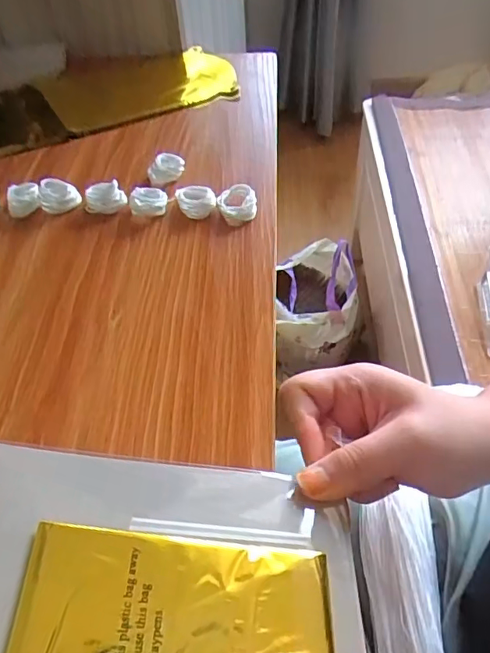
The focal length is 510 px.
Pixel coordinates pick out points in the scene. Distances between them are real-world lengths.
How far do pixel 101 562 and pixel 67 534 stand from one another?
0.73 inches

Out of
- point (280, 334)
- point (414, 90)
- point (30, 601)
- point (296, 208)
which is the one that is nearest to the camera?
point (30, 601)

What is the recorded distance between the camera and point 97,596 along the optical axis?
0.639 feet

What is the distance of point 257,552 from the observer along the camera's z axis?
0.724 ft

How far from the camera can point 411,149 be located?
1.008 metres

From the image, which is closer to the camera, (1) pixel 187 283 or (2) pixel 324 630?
(2) pixel 324 630

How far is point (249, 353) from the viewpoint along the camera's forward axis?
0.981ft

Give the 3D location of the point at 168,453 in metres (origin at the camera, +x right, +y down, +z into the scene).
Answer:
(-0.039, 0.065, 0.261)

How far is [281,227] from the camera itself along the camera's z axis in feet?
5.072

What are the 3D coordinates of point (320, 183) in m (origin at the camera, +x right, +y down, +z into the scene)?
(0.221, -0.420, 1.500)

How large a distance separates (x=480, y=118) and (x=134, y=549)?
1.162 meters

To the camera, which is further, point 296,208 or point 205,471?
point 296,208

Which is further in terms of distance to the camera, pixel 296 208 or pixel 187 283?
pixel 296 208

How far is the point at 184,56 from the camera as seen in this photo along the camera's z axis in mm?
574

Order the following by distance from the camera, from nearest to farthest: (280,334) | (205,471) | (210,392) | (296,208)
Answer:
1. (205,471)
2. (210,392)
3. (280,334)
4. (296,208)

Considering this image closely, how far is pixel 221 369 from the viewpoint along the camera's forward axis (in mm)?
293

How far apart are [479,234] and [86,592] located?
2.872ft

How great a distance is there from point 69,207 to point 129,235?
0.060m

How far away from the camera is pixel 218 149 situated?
44.0 cm

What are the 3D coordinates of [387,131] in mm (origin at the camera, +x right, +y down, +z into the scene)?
(287, -393, 1030)

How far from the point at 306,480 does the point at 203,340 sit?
0.105m

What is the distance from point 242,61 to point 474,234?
0.547 metres

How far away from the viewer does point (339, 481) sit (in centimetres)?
24.6
